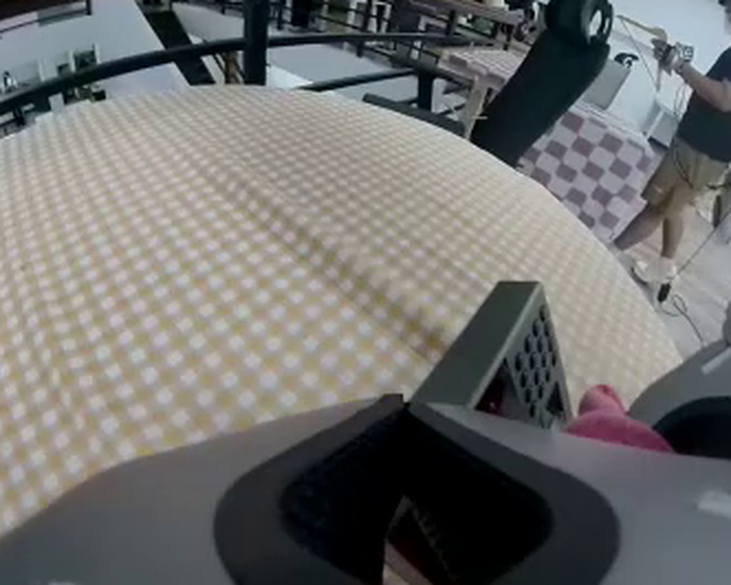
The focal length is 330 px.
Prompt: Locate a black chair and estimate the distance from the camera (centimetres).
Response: (544, 69), 68.5 centimetres

